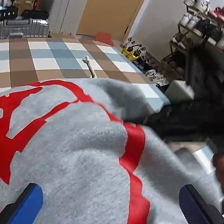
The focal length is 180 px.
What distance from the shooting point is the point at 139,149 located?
0.156 metres

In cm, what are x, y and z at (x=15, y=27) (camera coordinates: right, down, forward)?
(-58.2, -54.8, 89.7)

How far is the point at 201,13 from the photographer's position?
3.941ft

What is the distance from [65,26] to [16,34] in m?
0.440

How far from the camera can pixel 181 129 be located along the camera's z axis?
180mm

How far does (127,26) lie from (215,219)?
228.5cm

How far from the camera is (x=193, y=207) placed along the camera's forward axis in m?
0.078

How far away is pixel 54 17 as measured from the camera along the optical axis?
1174 mm

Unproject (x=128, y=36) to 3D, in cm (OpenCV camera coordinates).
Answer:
(20.6, -98.5, 215.3)

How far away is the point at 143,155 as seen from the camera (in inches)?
6.14

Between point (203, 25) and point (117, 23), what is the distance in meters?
1.071

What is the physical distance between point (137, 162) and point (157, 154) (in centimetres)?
2.0

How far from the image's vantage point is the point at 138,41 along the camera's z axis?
221.1 cm

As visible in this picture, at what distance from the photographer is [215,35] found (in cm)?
112.9
